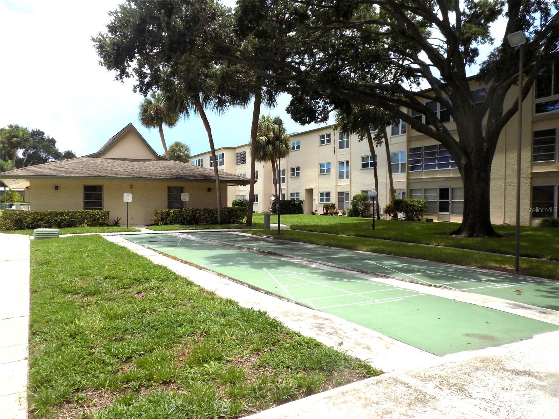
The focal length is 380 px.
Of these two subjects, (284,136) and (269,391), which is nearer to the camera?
(269,391)

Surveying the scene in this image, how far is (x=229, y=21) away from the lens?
14219mm

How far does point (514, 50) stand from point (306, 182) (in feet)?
87.7

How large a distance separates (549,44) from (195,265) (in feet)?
49.2

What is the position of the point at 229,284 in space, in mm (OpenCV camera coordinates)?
(-1052, 1554, 7855)

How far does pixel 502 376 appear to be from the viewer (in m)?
3.65

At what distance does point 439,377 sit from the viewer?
142 inches

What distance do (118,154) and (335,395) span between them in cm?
2888

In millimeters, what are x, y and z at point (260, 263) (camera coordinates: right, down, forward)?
(-530, 1519, 10680)

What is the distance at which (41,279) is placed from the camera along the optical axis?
25.3 feet

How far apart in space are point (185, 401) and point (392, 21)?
18.6 metres

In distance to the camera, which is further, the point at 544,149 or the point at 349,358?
the point at 544,149

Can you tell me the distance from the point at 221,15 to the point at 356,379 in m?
14.4

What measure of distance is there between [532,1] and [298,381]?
716 inches

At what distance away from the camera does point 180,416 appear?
2.90 m

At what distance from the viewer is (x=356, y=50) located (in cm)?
1513

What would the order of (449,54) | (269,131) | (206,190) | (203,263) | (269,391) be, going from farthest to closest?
(269,131) > (206,190) > (449,54) > (203,263) > (269,391)

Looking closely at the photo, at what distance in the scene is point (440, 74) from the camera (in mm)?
17281

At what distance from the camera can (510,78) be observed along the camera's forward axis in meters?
16.5

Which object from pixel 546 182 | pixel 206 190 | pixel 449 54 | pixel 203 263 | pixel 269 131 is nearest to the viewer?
pixel 203 263

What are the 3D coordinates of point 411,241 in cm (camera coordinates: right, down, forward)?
(553, 135, 1576)

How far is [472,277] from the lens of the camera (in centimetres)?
880

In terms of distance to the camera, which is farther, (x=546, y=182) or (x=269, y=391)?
(x=546, y=182)
